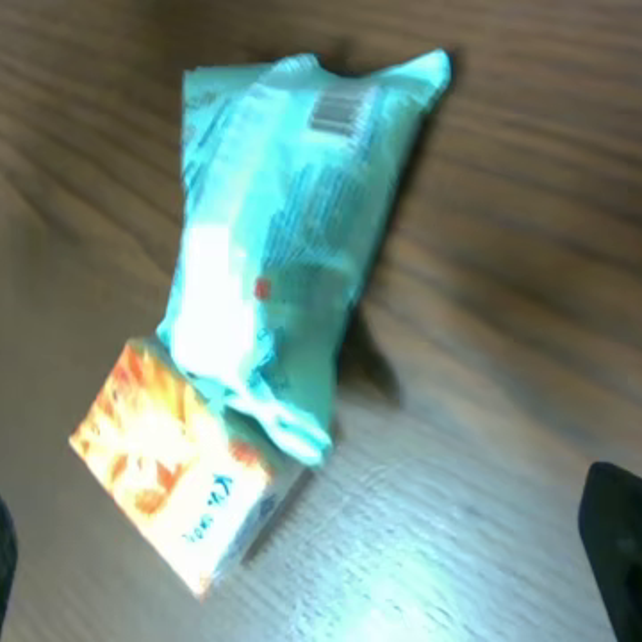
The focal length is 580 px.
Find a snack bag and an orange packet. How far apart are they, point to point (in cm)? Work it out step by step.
Snack bag: pixel (298, 134), depth ≈ 15.8 cm
Orange packet: pixel (197, 475), depth ≈ 17.7 cm
Difference across the image ≈ 10.3 cm
Depth difference = 17.7 - 15.8 = 1.9 cm
Distance = sqrt(difference across the image^2 + depth difference^2) = sqrt(10.3^2 + 1.9^2) = 10.5 cm
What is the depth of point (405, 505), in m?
0.17
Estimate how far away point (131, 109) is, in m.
0.24
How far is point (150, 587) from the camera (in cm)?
22.1
